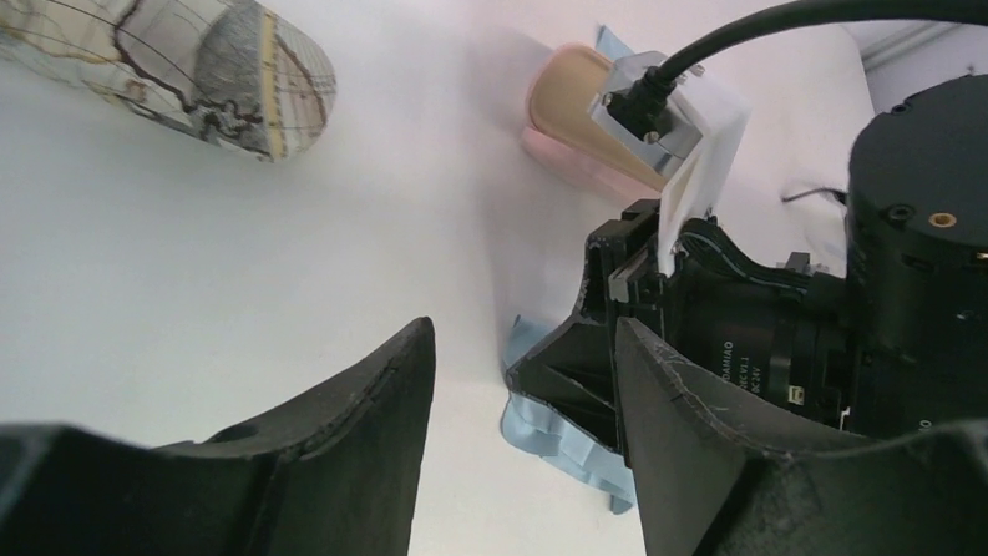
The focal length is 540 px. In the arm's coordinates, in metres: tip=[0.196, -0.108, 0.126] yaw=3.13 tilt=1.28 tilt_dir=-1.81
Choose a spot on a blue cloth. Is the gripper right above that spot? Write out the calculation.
Blue cloth: at (541, 433)
Going straight down, the gripper lands at: (363, 376)
Offset right in the image ~ 0.101 m
Offset up in the image ~ -0.023 m
Image right, in the arm's axes = (cos(yaw), sin(yaw)) = (cos(3.13), sin(3.13)) = (-1.000, 0.012)
Image up, in the arm's axes = (-sin(yaw), cos(yaw)) = (-0.012, -1.000)
Move = offset right * image right + offset up * image up = 0.101 * (-1.000, 0.012) + (-0.023) * (-0.012, -1.000) = (-0.101, 0.024) m
Target = tip + move = (0.196, -0.108) + (-0.101, 0.024) = (0.095, -0.084) m
Length of the move = sqrt((-0.101)**2 + 0.024**2) = 0.104 m
Lined up (within 0.02 m)? 0.104 >= 0.02, so no
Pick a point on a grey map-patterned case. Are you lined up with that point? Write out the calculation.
Grey map-patterned case: at (141, 33)
Going straight down, the gripper lands at: (363, 376)
Offset right in the image ~ -0.106 m
Offset up in the image ~ 0.110 m
Image right, in the arm's axes = (cos(yaw), sin(yaw)) = (cos(3.13), sin(3.13)) = (-1.000, 0.012)
Image up, in the arm's axes = (-sin(yaw), cos(yaw)) = (-0.012, -1.000)
Move = offset right * image right + offset up * image up = -0.106 * (-1.000, 0.012) + 0.110 * (-0.012, -1.000) = (0.105, -0.111) m
Target = tip + move = (0.196, -0.108) + (0.105, -0.111) = (0.301, -0.219) m
Length of the move = sqrt(0.105**2 + (-0.111)**2) = 0.153 m
Lined up (within 0.02 m)? 0.153 >= 0.02, so no
